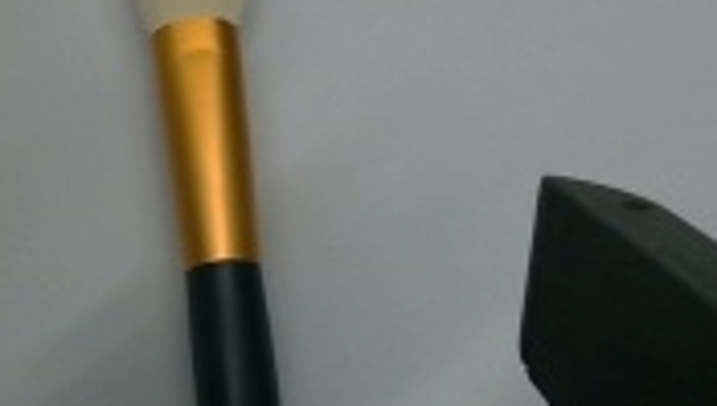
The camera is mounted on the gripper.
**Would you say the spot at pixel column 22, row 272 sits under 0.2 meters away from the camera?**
yep

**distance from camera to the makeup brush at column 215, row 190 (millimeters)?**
The depth of the makeup brush at column 215, row 190 is 146 millimeters.

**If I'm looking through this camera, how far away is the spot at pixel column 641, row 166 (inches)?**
The range from the camera to the spot at pixel column 641, row 166 is 6.9 inches.

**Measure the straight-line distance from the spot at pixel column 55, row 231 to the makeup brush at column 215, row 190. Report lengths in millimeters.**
Going straight from the spot at pixel column 55, row 231 to the makeup brush at column 215, row 190 covers 29 millimeters.

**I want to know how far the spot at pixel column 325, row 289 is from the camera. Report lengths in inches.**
Measured from the camera, the spot at pixel column 325, row 289 is 6.1 inches away.

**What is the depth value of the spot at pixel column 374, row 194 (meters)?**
The spot at pixel column 374, row 194 sits 0.163 meters from the camera.

